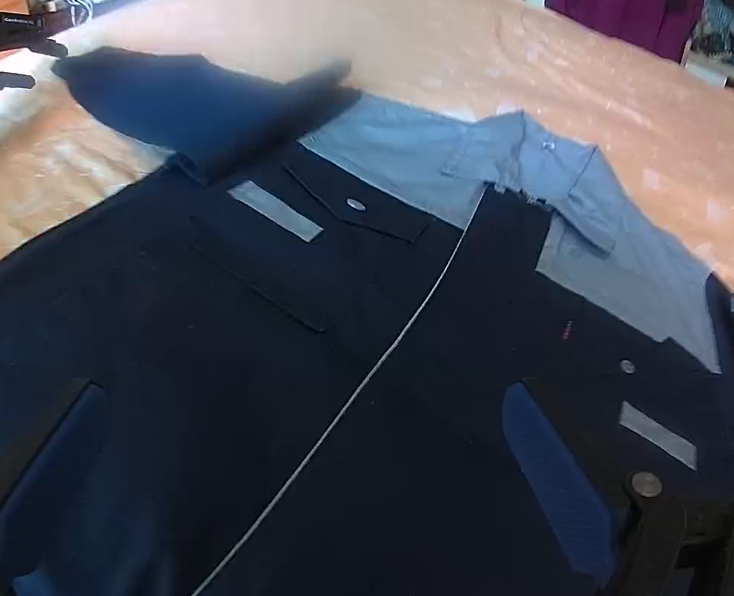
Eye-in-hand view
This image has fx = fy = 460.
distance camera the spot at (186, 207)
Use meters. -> 0.274 m.
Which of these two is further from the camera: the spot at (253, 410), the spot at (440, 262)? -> The spot at (440, 262).
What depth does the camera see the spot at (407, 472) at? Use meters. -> 0.183 m.
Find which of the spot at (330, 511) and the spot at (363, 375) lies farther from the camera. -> The spot at (363, 375).
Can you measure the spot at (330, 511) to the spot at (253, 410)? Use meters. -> 0.056 m.
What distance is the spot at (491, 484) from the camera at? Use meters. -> 0.181 m.
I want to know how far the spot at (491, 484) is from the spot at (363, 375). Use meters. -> 0.077 m.
